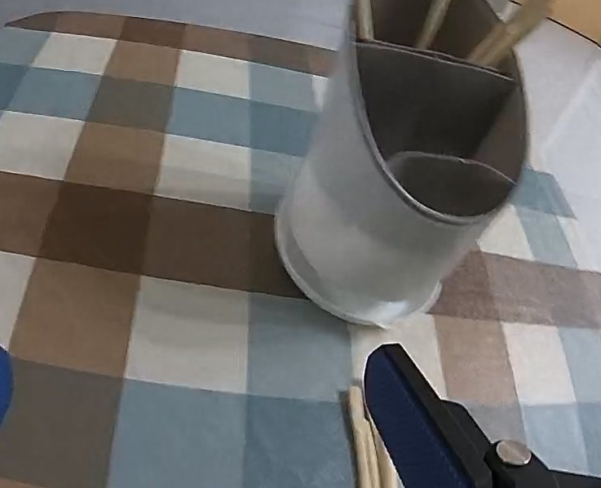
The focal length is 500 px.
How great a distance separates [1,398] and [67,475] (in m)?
0.128

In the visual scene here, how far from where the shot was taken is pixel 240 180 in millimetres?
348

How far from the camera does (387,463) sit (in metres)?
0.250

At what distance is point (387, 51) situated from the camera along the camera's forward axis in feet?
0.741

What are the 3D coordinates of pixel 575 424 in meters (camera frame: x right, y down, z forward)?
(0.207, 0.129, 0.311)

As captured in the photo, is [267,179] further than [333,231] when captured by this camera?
Yes

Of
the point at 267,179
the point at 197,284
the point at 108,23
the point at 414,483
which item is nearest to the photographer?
the point at 414,483

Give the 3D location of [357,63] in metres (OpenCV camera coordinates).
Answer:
(0.029, -0.083, 0.225)

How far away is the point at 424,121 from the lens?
0.850 feet

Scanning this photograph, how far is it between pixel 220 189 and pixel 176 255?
65 mm

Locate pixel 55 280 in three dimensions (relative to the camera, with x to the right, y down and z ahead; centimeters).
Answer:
(-13.4, 2.1, 25.3)

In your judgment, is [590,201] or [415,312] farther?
[590,201]

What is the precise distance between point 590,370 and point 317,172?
0.926ft

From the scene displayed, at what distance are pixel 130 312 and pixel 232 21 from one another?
3.751 ft

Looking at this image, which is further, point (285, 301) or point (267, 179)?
point (267, 179)

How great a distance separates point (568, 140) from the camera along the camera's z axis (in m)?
1.446

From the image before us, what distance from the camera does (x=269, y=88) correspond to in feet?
1.420

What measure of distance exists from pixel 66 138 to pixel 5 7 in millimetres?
1007

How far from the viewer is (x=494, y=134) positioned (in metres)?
0.267

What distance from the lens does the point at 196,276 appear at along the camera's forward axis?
11.32 inches

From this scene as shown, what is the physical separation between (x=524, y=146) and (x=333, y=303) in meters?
0.137

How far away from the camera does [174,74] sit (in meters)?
0.405

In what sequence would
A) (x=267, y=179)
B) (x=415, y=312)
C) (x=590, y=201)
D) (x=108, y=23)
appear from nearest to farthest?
1. (x=415, y=312)
2. (x=267, y=179)
3. (x=108, y=23)
4. (x=590, y=201)
